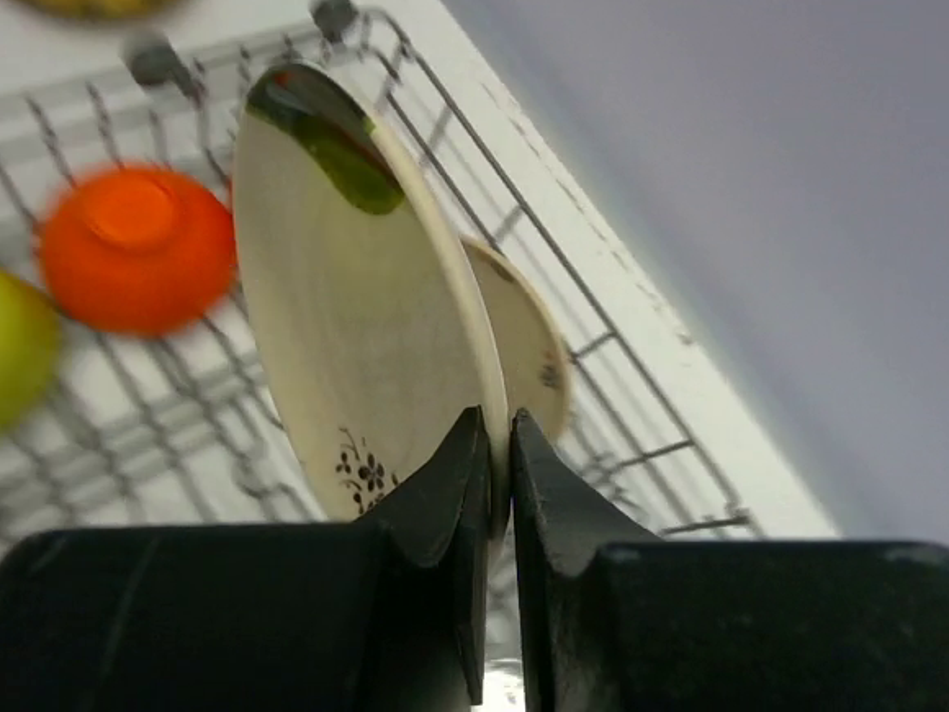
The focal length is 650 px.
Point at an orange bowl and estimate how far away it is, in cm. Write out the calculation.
Position in the image: (136, 241)
Edges: (136, 166), (136, 333)
Size in pixels = 333 - 166 = 167 px
Real size: about 9.6 cm
Depth = focal length * real size / size in pixels = 650 * 9.6 / 167 = 37.4 cm
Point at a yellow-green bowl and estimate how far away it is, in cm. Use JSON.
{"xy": [12, 323], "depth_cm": 32.5}
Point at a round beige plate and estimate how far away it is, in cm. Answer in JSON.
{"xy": [365, 306], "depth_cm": 18.4}
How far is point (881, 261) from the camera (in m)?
0.436
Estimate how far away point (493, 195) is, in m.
0.523
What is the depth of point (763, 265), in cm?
50.8
